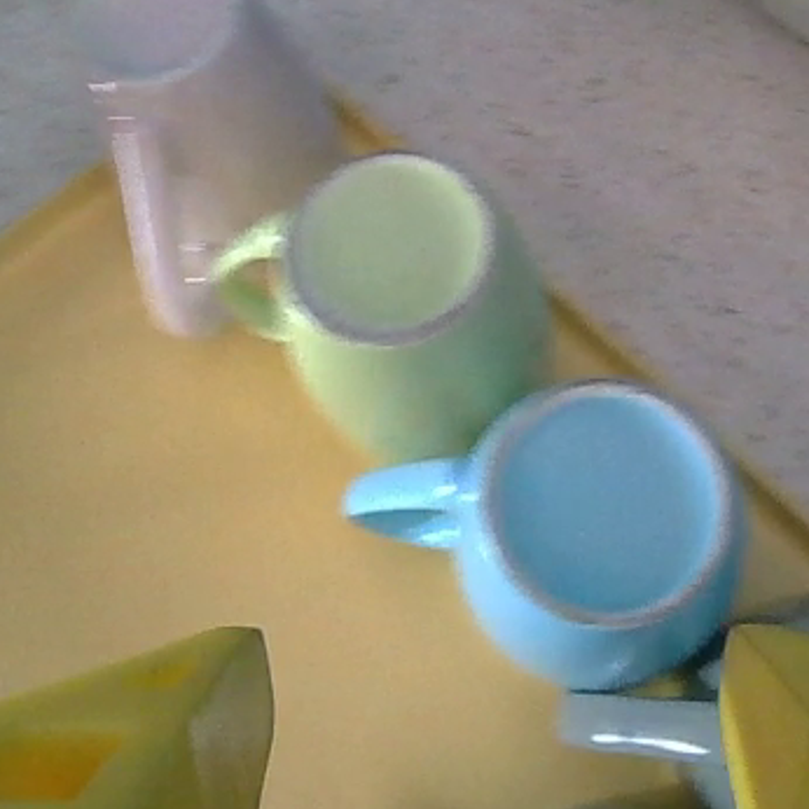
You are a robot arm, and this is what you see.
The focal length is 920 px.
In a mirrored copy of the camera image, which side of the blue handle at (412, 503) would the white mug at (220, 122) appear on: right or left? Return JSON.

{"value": "right"}

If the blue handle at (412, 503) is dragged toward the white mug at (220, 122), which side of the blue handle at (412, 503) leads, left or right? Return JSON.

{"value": "left"}

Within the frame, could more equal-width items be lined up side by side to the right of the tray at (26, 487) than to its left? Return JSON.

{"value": "yes"}

